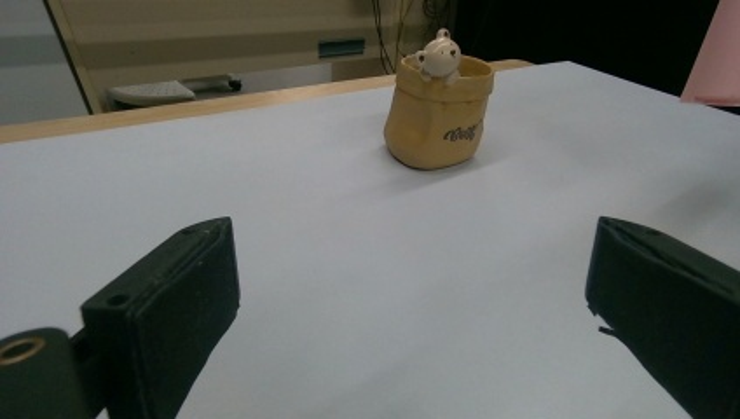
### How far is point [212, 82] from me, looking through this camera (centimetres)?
approx. 198.7 cm

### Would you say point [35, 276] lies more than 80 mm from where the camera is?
yes

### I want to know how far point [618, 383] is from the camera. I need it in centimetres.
approx. 17.4 cm

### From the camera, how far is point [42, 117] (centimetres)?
approx. 111.2 cm

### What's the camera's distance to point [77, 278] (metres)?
approx. 0.203 m

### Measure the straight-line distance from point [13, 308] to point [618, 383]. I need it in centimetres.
approx. 29.4 cm

